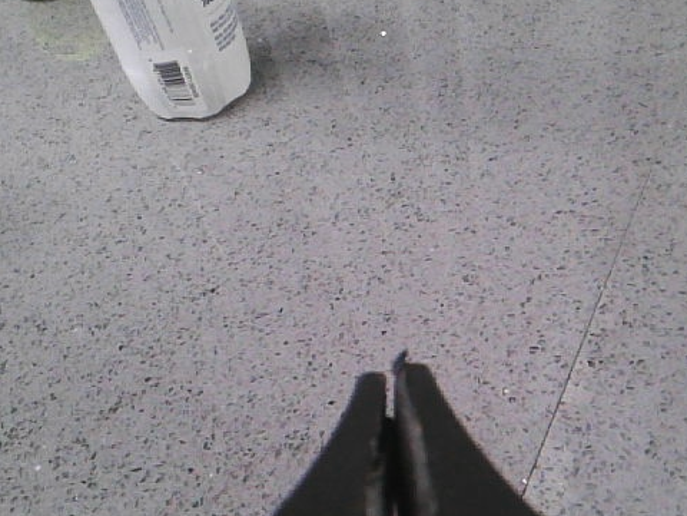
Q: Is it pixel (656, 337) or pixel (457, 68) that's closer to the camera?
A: Pixel (656, 337).
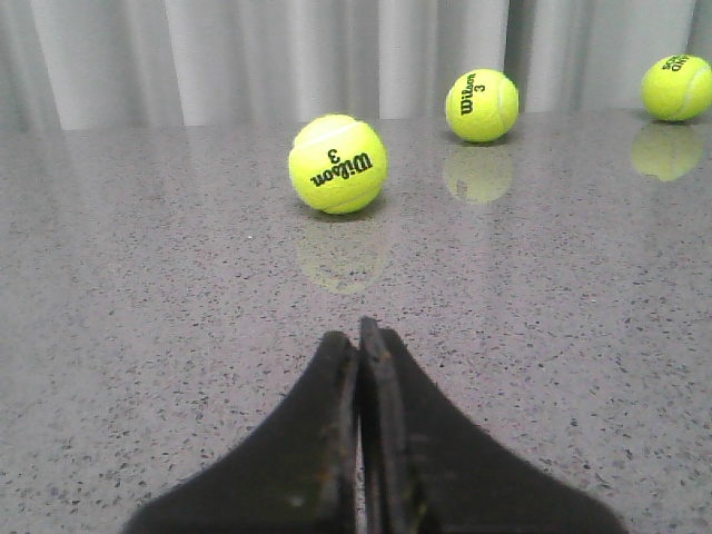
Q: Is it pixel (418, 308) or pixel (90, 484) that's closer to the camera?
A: Pixel (90, 484).
